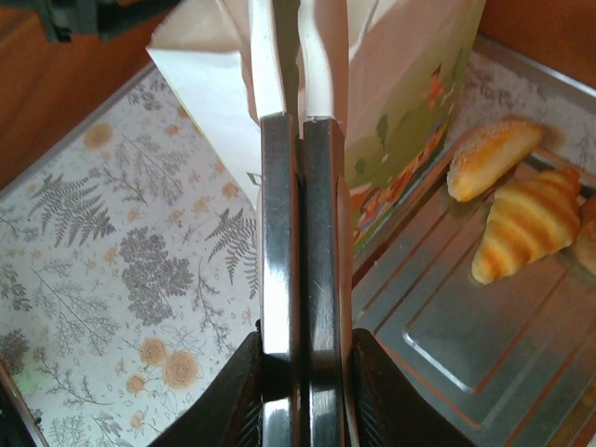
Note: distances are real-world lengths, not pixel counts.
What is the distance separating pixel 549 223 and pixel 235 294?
33.2cm

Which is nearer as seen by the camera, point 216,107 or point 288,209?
point 288,209

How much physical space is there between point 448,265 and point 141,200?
1.290 ft

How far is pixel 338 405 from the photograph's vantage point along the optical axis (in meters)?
0.08

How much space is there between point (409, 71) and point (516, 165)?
9.94 inches

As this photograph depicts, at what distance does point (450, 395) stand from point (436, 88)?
28.2 cm

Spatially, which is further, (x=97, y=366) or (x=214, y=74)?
(x=97, y=366)

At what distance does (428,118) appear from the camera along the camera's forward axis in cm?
32.1

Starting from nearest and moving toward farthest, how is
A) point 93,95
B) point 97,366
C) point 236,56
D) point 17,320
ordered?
1. point 236,56
2. point 97,366
3. point 17,320
4. point 93,95

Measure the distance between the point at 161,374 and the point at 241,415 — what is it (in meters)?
0.40

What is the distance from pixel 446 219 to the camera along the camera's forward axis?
40.6cm

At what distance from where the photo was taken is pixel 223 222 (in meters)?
0.45

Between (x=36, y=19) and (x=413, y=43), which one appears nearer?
(x=413, y=43)

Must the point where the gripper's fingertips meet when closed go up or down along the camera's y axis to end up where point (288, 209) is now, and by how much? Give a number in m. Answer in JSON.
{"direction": "up", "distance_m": 0.036}

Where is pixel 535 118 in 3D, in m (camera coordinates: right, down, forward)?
(0.282, -0.130, 0.430)

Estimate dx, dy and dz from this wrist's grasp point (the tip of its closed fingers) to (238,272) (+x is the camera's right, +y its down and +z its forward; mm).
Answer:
(-73, 21, 333)

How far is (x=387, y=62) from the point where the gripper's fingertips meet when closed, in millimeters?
175

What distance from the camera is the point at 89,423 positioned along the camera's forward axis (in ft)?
1.31

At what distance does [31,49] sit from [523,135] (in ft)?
2.07

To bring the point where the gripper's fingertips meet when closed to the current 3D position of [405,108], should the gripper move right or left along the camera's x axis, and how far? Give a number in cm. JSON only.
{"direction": "right", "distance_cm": 7.6}

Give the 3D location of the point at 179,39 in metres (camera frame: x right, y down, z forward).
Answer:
(-0.071, -0.110, 0.211)

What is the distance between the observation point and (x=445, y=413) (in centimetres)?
34.4

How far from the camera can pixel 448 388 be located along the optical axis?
0.35 meters

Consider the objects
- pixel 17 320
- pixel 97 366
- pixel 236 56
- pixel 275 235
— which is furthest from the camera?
pixel 17 320

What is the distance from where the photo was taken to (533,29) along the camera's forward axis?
44.7 centimetres

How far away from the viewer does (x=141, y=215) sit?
0.48 meters

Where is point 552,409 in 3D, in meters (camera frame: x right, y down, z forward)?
(0.233, 0.168, 0.331)
